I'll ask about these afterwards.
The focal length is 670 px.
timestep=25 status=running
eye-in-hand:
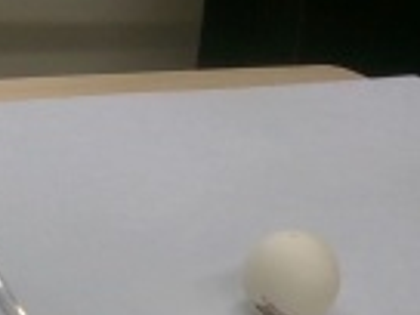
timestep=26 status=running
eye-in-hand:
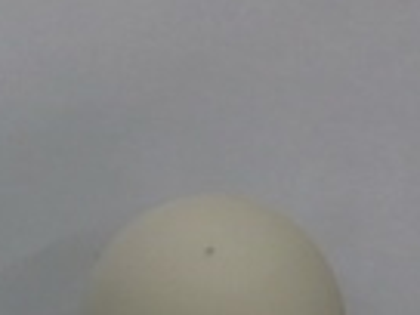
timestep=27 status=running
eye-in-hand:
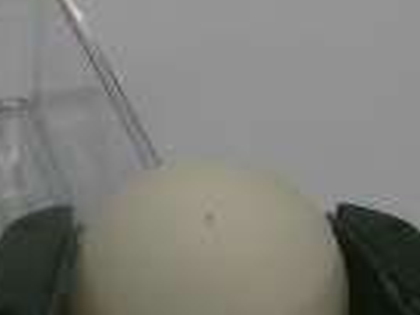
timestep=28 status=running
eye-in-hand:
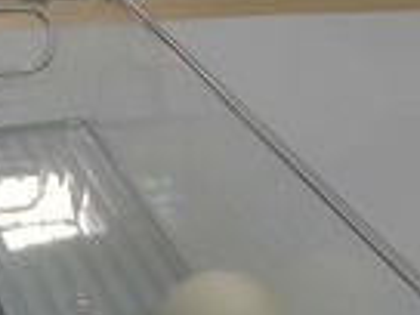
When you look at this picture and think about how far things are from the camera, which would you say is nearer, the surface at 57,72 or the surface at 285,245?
The surface at 285,245.
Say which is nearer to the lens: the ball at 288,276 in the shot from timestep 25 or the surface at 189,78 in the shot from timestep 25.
The ball at 288,276 in the shot from timestep 25.
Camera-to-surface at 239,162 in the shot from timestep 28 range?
Approximately 8.7 inches.
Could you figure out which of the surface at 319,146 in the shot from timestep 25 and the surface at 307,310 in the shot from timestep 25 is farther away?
The surface at 319,146 in the shot from timestep 25.
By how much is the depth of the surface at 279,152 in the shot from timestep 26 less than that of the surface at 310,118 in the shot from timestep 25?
15.0 inches.
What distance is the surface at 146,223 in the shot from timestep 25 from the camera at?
Approximately 13.1 inches.
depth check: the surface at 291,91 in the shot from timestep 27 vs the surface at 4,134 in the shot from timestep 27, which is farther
The surface at 291,91 in the shot from timestep 27.
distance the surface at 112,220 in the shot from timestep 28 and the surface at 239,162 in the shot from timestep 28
Approximately 2.9 inches.
